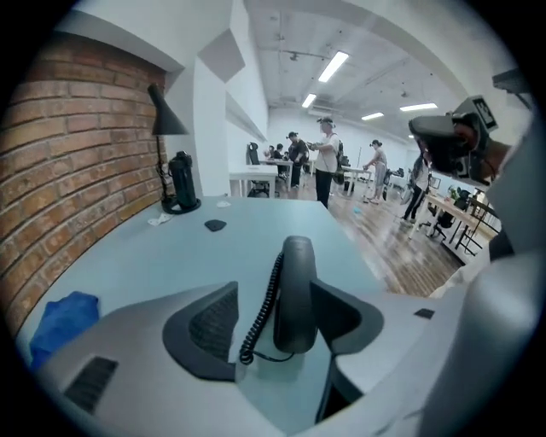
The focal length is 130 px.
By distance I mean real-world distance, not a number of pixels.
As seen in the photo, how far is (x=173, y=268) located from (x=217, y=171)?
2.333 feet

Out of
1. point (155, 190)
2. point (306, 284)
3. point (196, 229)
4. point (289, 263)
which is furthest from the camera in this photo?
point (155, 190)

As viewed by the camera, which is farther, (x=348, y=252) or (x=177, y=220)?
(x=177, y=220)

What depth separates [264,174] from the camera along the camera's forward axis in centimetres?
118.5

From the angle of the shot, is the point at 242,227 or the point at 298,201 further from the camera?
the point at 298,201

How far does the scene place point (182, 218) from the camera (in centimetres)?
38.1

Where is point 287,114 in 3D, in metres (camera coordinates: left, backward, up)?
(-0.605, -4.380, 4.150)

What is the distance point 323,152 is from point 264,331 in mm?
2226

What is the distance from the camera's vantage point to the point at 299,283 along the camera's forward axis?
15.7 centimetres

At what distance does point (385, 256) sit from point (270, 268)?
175.6 centimetres

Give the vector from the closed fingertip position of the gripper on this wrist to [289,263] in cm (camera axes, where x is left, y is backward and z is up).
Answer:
(-1.9, -8.0, -1.8)

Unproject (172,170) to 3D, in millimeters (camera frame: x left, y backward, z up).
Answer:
(333, -355, 158)

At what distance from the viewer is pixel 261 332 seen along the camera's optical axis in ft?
0.432

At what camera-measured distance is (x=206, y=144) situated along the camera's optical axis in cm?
59.3

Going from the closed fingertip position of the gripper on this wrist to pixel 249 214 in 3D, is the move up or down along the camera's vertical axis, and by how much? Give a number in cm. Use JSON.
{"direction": "up", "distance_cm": 6.2}

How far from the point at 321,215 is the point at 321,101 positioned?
5.626 metres

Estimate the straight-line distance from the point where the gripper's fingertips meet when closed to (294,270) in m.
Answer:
0.076

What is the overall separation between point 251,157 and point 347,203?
2332 mm

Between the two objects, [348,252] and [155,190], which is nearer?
[348,252]

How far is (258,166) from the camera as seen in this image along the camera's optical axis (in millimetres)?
1682

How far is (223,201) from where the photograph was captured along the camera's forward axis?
527 millimetres

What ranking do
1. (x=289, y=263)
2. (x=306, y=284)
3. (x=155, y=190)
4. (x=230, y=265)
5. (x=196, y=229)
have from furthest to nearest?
(x=155, y=190) > (x=196, y=229) > (x=230, y=265) > (x=289, y=263) > (x=306, y=284)

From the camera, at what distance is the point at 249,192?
268.4 centimetres

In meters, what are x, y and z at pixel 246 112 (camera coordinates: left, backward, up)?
(0.330, -1.351, 1.336)

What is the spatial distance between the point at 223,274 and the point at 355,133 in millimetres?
6739

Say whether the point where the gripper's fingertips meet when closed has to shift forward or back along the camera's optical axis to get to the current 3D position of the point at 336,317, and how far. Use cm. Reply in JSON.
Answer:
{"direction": "back", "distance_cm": 5.3}

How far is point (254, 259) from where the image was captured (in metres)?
0.254
